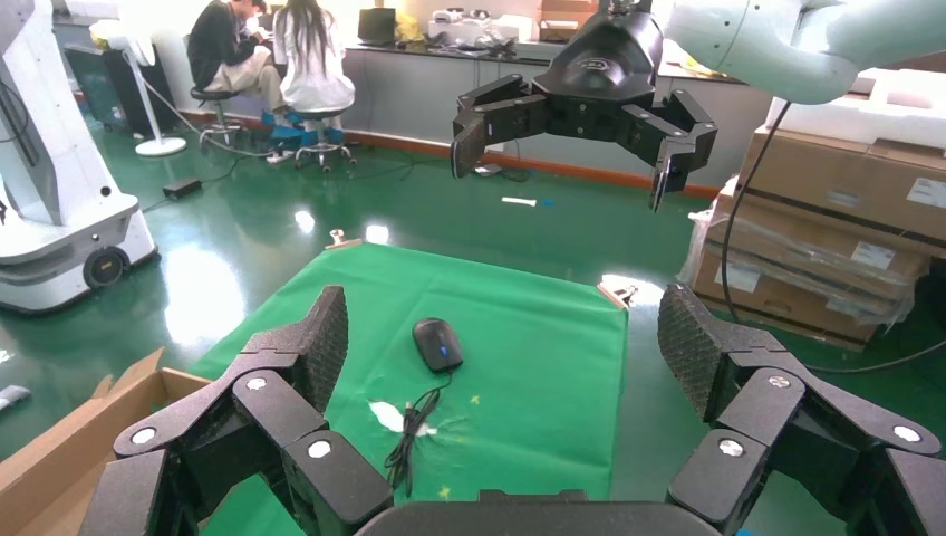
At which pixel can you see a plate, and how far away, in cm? The camera can't see the plate from here.
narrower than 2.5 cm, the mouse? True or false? False.
